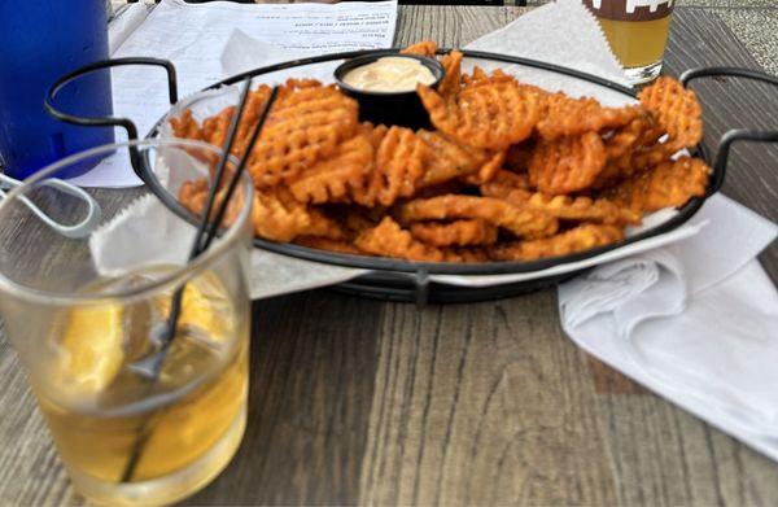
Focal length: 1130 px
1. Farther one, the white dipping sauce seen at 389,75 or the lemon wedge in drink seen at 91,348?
The white dipping sauce is further away.
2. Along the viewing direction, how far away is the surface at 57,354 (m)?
About 0.411 meters from the camera.
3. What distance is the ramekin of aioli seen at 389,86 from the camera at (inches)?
The camera is 22.8 inches from the ramekin of aioli seen at 389,86.
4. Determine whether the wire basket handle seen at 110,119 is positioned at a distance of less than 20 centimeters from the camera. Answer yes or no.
No
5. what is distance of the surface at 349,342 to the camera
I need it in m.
Depth: 0.497 meters.
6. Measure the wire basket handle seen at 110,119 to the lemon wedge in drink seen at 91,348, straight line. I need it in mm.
Close to 142 millimeters.
